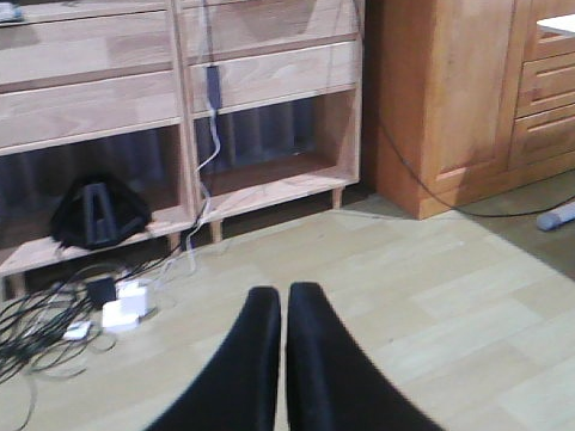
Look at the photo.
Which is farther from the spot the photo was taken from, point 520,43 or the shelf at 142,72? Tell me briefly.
The farther one is point 520,43.
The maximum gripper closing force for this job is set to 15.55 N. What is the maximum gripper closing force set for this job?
15.55 N
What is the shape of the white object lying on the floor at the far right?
Roughly cylindrical
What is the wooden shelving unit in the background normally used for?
It is normally used for storing or displaying items.
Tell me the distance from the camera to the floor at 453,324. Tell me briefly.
Depth: 1.54 meters.
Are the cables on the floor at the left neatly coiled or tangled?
The cables on the floor at the left are tangled.
